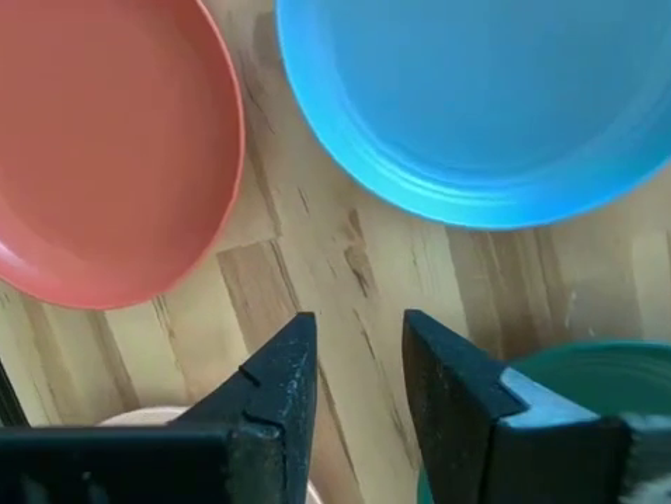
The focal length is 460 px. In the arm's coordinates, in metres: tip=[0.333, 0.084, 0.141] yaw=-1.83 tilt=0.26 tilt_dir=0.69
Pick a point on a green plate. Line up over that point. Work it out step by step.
Green plate: pixel (618, 393)
Going straight down, the gripper lands at: (394, 232)
Gap right in the image: about 0.126 m
Gap up in the image: about -0.086 m
Image right, in the arm's axes = (cos(yaw), sin(yaw)) = (cos(-1.83), sin(-1.83)) = (-0.256, -0.967)
Image up, in the arm's axes = (-sin(yaw), cos(yaw)) = (0.967, -0.256)
Move = gap right * image right + gap up * image up = 0.126 * (-0.256, -0.967) + (-0.086) * (0.967, -0.256) = (-0.115, -0.100) m
Goal = tip + move = (0.333, 0.084) + (-0.115, -0.100) = (0.218, -0.016) m
Length of the move = sqrt((-0.115)^2 + (-0.100)^2) = 0.152 m
Lined up already (within 0.02 m)? 0.152 >= 0.02, so no
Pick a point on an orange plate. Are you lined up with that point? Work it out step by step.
Orange plate: pixel (72, 141)
Going straight down, the gripper lands at: (394, 232)
Gap right in the image: about -0.186 m
Gap up in the image: about 0.050 m
Image right, in the arm's axes = (cos(yaw), sin(yaw)) = (cos(-1.83), sin(-1.83)) = (-0.256, -0.967)
Image up, in the arm's axes = (-sin(yaw), cos(yaw)) = (0.967, -0.256)
Move = gap right * image right + gap up * image up = -0.186 * (-0.256, -0.967) + 0.050 * (0.967, -0.256) = (0.096, 0.167) m
Goal = tip + move = (0.333, 0.084) + (0.096, 0.167) = (0.429, 0.251) m
Length of the move = sqrt(0.096^2 + 0.167^2) = 0.193 m
Lined up (within 0.02 m)? 0.193 >= 0.02, so no
